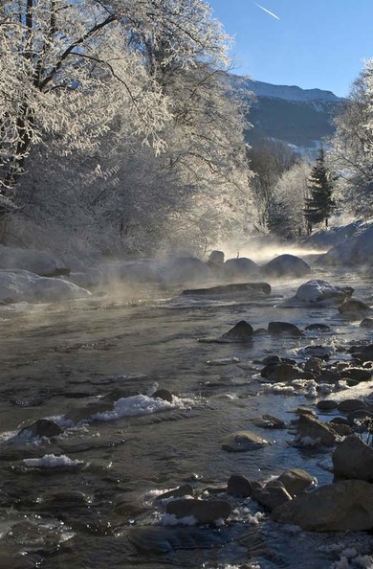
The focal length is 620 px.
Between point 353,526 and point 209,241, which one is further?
point 209,241

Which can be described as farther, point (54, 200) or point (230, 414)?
point (54, 200)

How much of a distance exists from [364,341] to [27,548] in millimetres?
5757

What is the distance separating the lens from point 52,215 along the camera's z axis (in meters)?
16.3

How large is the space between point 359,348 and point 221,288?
718 cm

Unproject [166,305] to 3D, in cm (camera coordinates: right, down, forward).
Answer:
(-37, 39, 1192)

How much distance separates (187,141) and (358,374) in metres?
16.3

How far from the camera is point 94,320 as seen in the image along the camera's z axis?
9.91 metres

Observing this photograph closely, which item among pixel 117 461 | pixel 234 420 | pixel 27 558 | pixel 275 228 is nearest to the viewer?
pixel 27 558

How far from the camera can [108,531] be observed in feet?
9.55

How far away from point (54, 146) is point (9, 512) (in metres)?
13.2

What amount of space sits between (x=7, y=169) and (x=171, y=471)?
40.8 ft

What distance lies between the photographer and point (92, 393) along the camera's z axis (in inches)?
214

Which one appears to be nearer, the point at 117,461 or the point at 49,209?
the point at 117,461

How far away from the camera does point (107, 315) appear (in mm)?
10460

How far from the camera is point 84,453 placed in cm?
394

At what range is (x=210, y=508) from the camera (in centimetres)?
301

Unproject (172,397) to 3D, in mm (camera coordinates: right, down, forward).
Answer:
(-112, 908, 5052)

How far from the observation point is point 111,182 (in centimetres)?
1727

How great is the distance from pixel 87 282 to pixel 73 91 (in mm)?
4223

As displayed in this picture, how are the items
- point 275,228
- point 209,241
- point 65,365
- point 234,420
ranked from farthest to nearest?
point 275,228, point 209,241, point 65,365, point 234,420

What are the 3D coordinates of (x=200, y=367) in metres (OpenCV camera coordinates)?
(0.14, 0.86, 6.46)

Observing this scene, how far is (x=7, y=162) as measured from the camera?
13.3 metres
